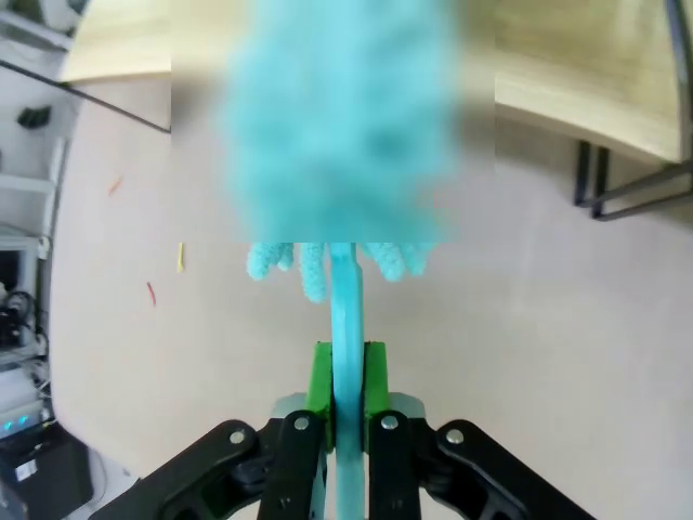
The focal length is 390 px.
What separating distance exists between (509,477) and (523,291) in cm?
25.5

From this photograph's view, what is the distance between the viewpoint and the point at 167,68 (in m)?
0.197

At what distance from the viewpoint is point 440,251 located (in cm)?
32.3

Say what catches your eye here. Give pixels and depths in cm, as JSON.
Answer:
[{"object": "handle", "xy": [347, 314], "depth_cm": 11.4}]

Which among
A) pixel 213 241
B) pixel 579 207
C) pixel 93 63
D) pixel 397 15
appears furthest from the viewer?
pixel 213 241

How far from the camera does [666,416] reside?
0.914ft

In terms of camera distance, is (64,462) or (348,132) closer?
(348,132)

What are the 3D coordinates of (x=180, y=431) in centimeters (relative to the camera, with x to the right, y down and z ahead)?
(-19.0, 18.6, 39.2)

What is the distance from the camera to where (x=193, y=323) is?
0.379 m

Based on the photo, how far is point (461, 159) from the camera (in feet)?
1.032

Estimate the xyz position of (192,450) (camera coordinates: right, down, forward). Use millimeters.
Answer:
(-41, 48, 91)

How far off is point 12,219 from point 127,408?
1.813m

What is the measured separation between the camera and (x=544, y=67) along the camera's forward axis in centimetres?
15.4

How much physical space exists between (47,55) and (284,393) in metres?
2.320

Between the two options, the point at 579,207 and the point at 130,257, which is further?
the point at 130,257

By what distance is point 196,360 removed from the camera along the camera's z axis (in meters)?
0.381

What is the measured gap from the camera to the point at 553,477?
0.309m

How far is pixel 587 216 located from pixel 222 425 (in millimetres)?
323
